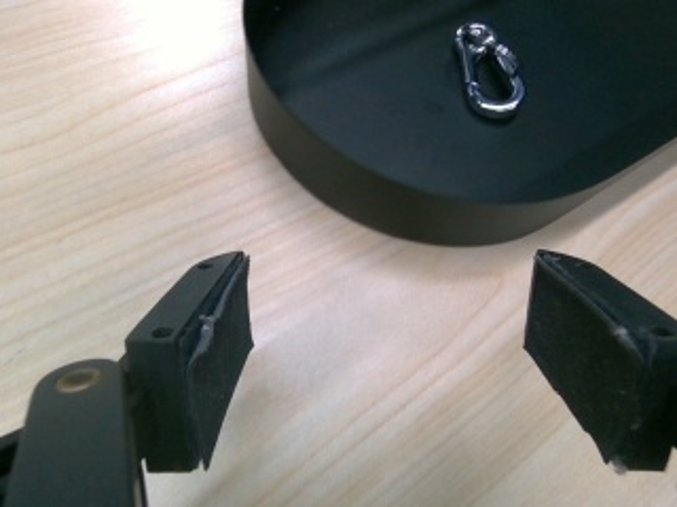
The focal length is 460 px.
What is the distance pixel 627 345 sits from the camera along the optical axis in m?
0.069

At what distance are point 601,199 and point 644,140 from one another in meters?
0.043

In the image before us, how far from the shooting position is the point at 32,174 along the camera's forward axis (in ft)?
0.498

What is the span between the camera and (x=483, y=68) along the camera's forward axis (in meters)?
0.199

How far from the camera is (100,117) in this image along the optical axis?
165mm

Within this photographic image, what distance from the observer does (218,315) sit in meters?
0.080

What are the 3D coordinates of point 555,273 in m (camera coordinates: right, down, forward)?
(0.042, 0.004, 0.089)

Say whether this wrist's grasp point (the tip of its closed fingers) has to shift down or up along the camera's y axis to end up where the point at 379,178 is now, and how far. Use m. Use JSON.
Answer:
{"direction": "up", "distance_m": 0.030}

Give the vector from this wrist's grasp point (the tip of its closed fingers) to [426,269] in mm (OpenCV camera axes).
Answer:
(19, -2, 43)

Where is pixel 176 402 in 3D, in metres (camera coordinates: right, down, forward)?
(-0.024, 0.022, 0.069)

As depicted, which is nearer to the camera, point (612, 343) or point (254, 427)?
point (612, 343)

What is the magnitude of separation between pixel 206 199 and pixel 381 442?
0.314 ft

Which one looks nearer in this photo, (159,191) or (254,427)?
(254,427)

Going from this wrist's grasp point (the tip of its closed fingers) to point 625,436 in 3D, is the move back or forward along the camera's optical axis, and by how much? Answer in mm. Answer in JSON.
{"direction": "back", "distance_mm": 43}

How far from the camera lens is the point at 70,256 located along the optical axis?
0.142 metres

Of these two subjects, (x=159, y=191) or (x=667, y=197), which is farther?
(x=667, y=197)

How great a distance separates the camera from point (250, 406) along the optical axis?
13.1 cm

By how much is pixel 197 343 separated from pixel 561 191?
156mm

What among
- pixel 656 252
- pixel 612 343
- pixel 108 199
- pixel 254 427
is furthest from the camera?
pixel 656 252

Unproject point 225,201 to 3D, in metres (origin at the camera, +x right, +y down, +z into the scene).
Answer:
(-0.039, -0.018, 0.157)

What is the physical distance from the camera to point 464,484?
0.425 feet

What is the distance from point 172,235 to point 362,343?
0.070 m

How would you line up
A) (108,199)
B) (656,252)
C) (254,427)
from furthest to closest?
(656,252)
(108,199)
(254,427)

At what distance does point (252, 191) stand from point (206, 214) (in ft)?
0.059

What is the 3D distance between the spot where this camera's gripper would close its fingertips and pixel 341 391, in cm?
4.2

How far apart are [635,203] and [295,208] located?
0.136m

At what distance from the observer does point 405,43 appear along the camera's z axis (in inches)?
7.90
